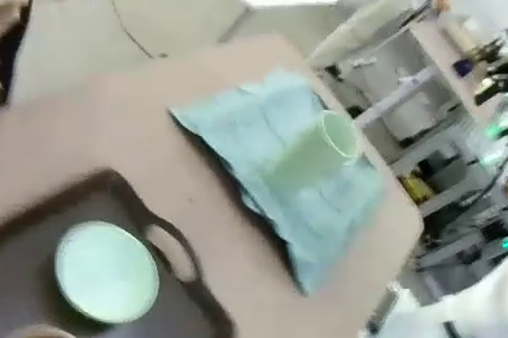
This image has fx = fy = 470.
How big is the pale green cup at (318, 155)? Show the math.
Actual span: about 16.7 cm
Endpoints: (282, 192), (352, 123)
Apparent span = sqrt((352 - 282)^2 + (192 - 123)^2) = 98 px
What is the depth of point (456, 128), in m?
2.280
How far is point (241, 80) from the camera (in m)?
0.914
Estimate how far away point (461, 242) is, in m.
2.399
